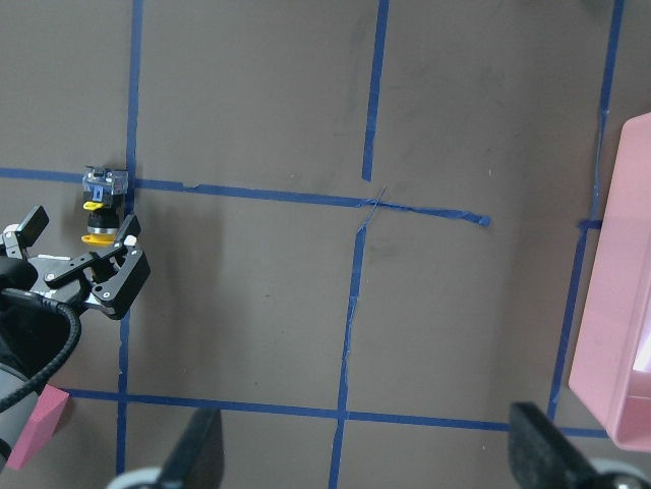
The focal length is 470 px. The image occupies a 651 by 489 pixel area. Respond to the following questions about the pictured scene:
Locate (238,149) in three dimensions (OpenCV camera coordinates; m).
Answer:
(-0.090, -0.099, 0.483)

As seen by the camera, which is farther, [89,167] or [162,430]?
[162,430]

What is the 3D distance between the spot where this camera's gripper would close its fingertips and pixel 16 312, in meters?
0.284

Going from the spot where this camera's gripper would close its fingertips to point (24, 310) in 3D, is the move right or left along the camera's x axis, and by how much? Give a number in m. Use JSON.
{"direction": "left", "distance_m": 0.226}

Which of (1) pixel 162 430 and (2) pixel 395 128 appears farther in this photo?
(1) pixel 162 430

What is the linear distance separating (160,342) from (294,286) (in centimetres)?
15.9

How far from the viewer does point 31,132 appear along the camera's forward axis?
47.8 centimetres

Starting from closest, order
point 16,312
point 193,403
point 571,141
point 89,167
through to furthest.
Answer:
point 16,312, point 89,167, point 571,141, point 193,403

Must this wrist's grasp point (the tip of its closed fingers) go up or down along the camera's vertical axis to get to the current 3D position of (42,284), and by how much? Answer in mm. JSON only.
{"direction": "up", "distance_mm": 28}

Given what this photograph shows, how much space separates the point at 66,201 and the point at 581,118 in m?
0.538

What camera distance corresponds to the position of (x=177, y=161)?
0.484 meters

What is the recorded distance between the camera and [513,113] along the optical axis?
0.481 metres

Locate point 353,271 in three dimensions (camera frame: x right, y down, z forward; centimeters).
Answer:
(2.8, 2.7, 50.4)

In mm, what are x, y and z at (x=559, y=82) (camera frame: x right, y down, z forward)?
(236, -166, 477)

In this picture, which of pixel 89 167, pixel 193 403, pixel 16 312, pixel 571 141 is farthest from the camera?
pixel 193 403

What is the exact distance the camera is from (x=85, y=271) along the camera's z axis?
1.397ft

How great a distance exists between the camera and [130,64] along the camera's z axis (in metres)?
0.469

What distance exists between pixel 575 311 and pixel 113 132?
52.3 centimetres

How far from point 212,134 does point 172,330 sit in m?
0.213

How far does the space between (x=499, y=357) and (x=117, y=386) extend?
42.3 cm

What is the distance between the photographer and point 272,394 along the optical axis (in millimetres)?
523

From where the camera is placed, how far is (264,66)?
1.545ft

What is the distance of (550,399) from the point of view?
0.529 meters

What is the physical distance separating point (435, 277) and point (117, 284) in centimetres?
31.2

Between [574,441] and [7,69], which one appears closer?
[7,69]

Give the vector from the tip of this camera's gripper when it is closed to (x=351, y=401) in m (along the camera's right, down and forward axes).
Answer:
(0.015, 0.115, 0.365)

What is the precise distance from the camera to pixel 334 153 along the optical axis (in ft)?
1.591
